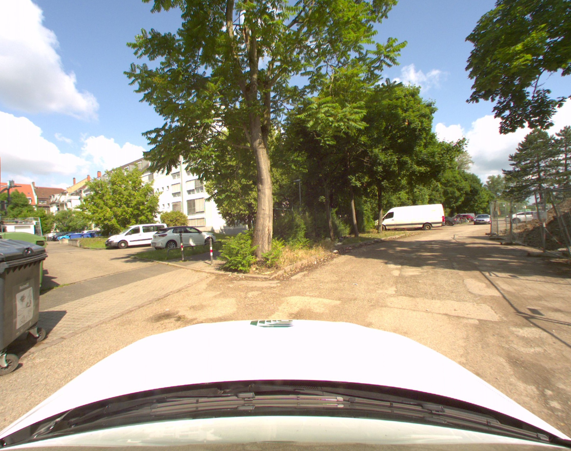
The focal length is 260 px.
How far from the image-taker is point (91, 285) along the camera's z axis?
6564 mm

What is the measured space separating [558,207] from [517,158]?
64.0m

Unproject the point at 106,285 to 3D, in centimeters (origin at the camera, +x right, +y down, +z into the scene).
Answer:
(-467, 155, 650)

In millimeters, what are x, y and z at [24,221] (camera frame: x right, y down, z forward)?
(-58156, -962, 54144)

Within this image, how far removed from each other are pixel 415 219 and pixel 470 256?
20602 millimetres

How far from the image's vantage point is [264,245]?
8129 millimetres

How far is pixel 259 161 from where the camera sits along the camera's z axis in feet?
26.1

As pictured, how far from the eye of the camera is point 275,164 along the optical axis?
34.0 ft

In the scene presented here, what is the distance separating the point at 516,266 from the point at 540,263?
907 mm

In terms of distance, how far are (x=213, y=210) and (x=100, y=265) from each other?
29.0 m

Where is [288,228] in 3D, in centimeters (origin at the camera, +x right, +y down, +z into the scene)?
(6, 12, 1097)

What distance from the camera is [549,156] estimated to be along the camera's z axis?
52623 mm

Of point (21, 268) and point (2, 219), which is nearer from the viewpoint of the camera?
point (21, 268)

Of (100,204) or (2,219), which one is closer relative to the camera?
(2,219)

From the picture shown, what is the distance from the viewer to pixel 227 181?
926 centimetres

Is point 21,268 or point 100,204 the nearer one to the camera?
point 21,268

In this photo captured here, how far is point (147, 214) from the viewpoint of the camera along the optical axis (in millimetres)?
27963

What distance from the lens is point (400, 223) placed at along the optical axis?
29099mm

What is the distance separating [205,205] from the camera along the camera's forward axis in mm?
39452

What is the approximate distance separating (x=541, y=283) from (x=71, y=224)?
79580 millimetres

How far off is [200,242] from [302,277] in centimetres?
1116

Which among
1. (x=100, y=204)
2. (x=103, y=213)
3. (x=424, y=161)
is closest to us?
(x=424, y=161)

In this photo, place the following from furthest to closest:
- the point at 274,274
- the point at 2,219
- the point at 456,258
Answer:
the point at 2,219, the point at 456,258, the point at 274,274
